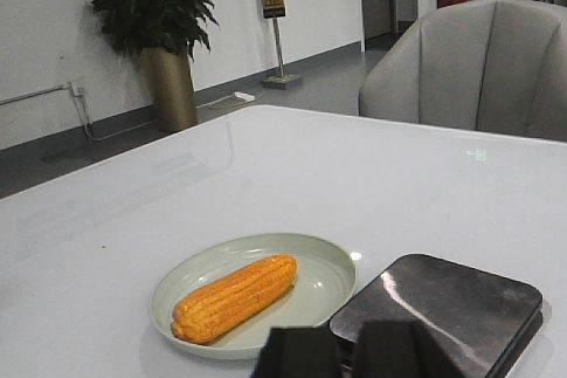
1. What's the corn's width? Answer in metres.
0.042
2. Guess the length of the corn. Answer in metres.
0.133
3. depth from camera for the plate
Answer in metres.
0.576
